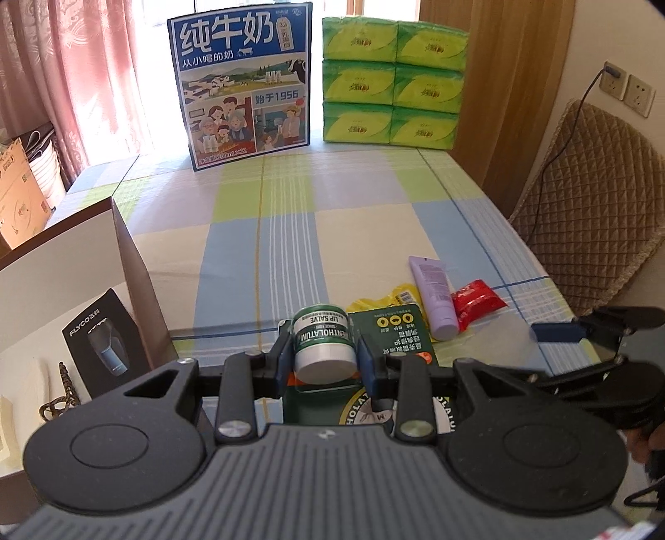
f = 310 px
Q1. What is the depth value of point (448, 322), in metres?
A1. 0.276 metres

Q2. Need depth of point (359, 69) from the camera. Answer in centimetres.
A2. 46.7 centimetres

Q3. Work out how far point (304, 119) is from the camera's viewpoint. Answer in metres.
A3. 0.519 metres

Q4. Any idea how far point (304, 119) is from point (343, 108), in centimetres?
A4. 7.5 centimetres

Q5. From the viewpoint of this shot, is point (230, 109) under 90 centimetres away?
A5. Yes

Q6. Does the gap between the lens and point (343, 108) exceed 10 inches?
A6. Yes

